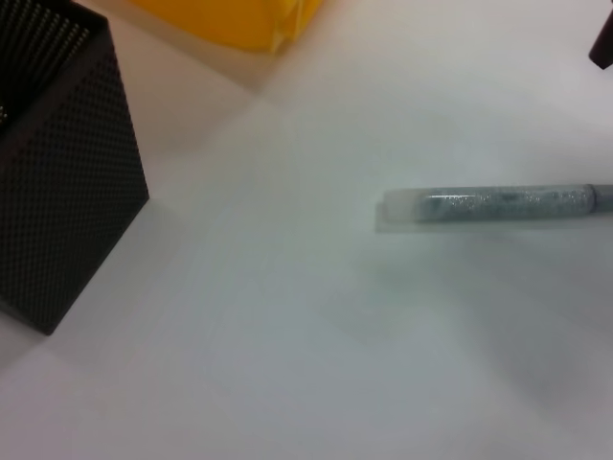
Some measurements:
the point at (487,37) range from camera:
0.330 meters
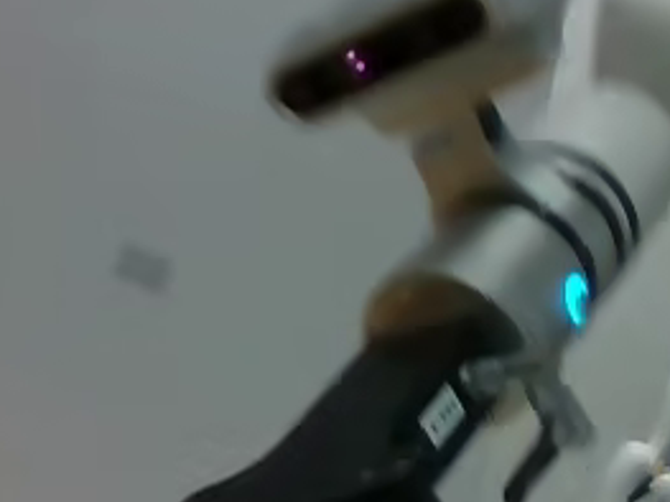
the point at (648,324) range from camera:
2.684 meters
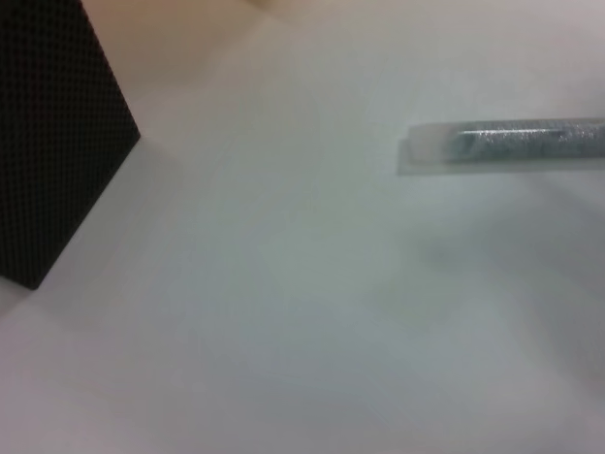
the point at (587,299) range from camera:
0.230 meters
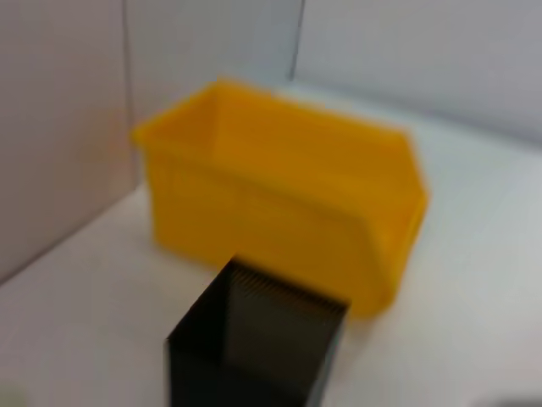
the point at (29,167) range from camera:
0.394 meters
